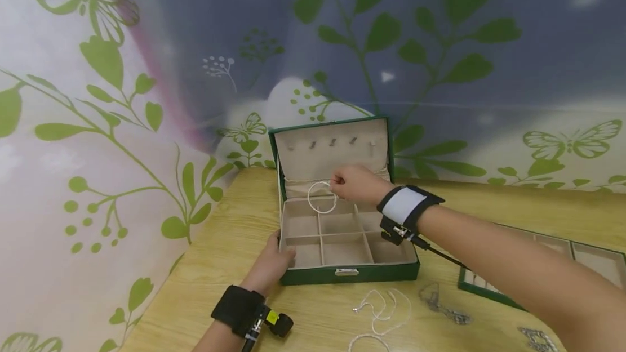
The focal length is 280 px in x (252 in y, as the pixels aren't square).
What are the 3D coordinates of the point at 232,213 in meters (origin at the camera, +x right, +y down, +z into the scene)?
(-0.191, 0.098, 0.665)

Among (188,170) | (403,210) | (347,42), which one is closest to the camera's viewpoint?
(403,210)

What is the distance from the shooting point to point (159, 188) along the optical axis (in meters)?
0.488

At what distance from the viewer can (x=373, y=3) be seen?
399 mm

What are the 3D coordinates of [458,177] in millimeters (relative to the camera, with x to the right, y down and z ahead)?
(305, 4, 604)

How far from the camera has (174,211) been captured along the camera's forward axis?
52.1cm

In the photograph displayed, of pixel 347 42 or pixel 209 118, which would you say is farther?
pixel 209 118

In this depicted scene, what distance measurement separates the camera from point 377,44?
444 millimetres

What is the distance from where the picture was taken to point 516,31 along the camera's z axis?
38.5 centimetres

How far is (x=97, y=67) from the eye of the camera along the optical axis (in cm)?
41.2

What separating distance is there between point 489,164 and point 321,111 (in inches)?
13.44

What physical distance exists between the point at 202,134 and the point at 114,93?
21.0 centimetres

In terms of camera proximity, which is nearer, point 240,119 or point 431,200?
point 431,200

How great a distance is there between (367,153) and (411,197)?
21.4 cm

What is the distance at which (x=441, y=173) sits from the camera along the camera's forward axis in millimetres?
605

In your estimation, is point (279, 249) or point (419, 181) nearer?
point (279, 249)

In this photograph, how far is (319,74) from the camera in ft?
1.660

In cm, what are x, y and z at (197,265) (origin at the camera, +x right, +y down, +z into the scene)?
(-22.8, 19.6, 55.4)

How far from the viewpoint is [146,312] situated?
19.47 inches

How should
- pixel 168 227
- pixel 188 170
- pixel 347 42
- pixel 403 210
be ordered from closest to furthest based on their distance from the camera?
pixel 403 210 < pixel 347 42 < pixel 168 227 < pixel 188 170

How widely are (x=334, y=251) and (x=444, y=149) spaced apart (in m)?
0.304

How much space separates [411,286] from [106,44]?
2.091ft

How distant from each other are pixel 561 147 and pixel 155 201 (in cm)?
68.4
